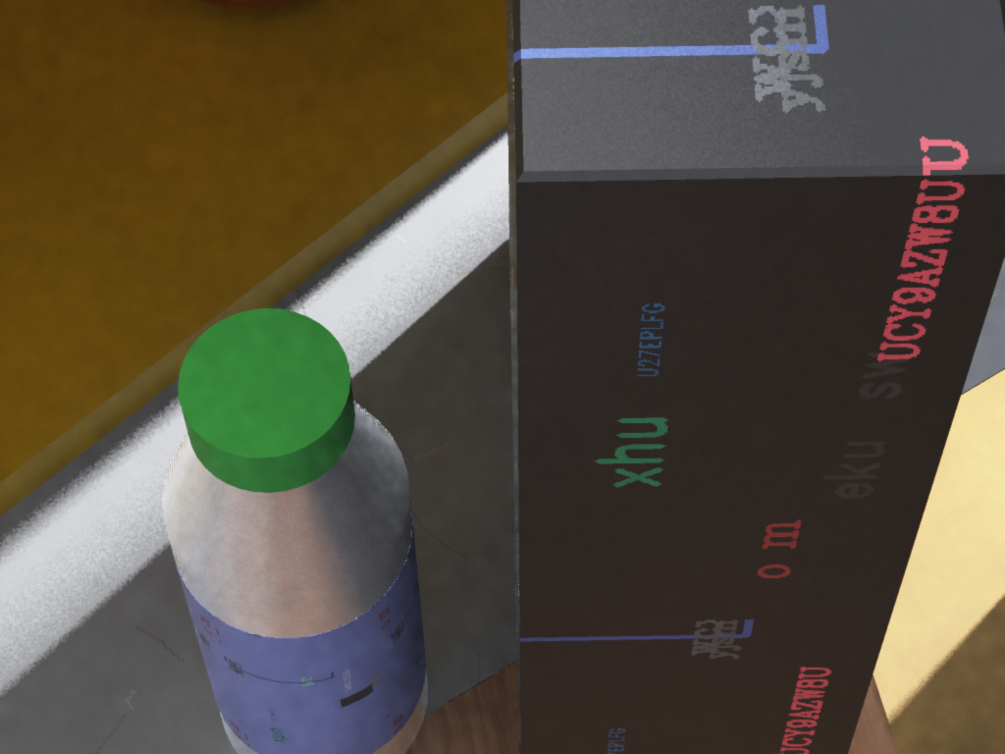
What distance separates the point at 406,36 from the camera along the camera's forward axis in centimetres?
61.6

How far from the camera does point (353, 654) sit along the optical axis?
1.543ft

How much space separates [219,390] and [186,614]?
0.473 ft

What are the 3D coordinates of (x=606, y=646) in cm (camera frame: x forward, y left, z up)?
(35.4, -1.5, -4.0)

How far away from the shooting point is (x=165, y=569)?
0.56 metres

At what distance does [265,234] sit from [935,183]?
13.80 inches

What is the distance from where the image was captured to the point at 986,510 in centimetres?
160.8

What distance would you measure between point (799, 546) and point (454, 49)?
1.020 feet

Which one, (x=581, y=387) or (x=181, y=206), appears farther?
(x=181, y=206)

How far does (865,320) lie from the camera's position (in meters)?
0.28

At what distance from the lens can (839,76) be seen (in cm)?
25.6

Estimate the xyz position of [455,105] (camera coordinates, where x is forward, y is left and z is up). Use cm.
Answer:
(60.5, 1.2, 6.8)

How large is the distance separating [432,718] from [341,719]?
0.05m

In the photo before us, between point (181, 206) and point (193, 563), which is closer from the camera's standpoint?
point (193, 563)

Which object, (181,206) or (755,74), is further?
(181,206)

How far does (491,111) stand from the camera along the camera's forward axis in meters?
0.61

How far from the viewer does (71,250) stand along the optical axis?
58.4cm
